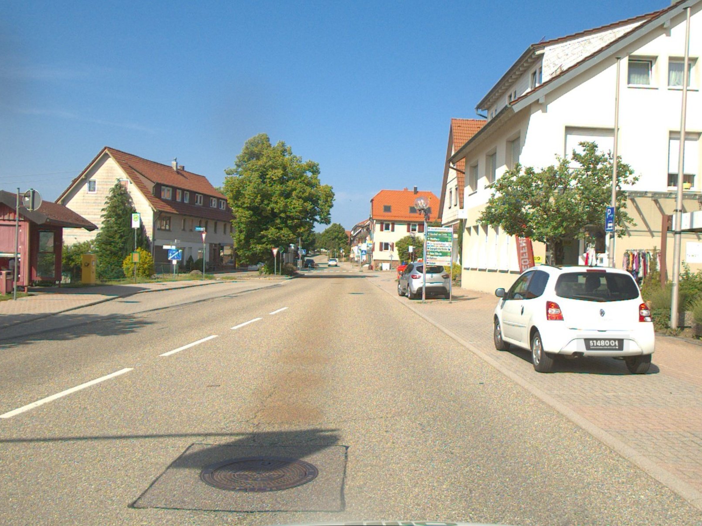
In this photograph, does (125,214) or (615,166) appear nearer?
(615,166)

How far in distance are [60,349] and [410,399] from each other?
7400 millimetres

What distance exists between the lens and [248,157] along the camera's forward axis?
213ft

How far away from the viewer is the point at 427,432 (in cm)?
655

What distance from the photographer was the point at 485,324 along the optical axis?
703 inches

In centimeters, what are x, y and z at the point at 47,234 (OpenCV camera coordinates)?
(-1206, -108, 2834)

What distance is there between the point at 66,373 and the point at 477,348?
679 cm

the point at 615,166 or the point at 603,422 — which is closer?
the point at 603,422

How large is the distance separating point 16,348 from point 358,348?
20.2 ft

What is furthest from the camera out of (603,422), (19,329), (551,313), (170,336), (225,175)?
(225,175)

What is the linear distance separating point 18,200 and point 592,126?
19.9 m

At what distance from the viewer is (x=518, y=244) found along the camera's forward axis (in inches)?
910

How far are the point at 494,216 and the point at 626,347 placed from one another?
43.0 feet

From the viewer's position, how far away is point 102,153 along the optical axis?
6525cm

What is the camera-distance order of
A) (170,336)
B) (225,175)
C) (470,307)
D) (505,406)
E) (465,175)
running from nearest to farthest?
(505,406) → (170,336) → (470,307) → (465,175) → (225,175)

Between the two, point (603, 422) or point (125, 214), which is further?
point (125, 214)

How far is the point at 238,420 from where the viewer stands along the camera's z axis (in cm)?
707

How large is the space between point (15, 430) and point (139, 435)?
1.22 m

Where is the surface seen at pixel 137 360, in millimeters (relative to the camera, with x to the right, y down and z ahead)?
(-3332, 1457, 11147)

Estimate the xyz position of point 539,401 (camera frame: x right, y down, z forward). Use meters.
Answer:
(2.12, 1.48, 7.94)

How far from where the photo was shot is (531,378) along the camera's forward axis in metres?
9.46

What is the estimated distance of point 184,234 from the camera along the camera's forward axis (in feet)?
235

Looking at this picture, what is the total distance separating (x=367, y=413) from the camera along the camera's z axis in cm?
737
